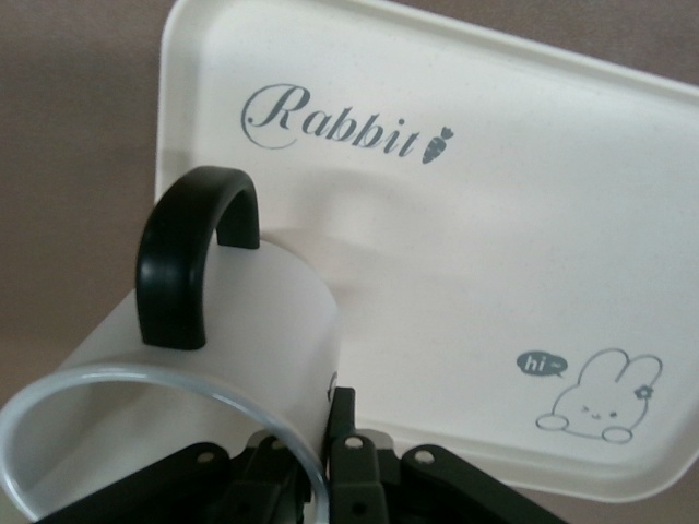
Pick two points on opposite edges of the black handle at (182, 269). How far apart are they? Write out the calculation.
Actual span ≈ 5.5 cm
Opposite edges: (143, 340), (237, 170)
Apparent span = sqrt((237 - 143)^2 + (340 - 170)^2) = 194 px
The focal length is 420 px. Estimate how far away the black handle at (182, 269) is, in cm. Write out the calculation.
Distance from the camera = focal length * actual span / apparent span = 420 * 5.5 / 194 = 11.9 cm
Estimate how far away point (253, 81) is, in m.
0.166
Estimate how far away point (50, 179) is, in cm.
19.0
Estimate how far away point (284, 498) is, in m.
0.097
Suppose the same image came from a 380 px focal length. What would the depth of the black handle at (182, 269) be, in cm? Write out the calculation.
Distance from the camera = focal length * actual span / apparent span = 380 * 5.5 / 194 = 10.8 cm
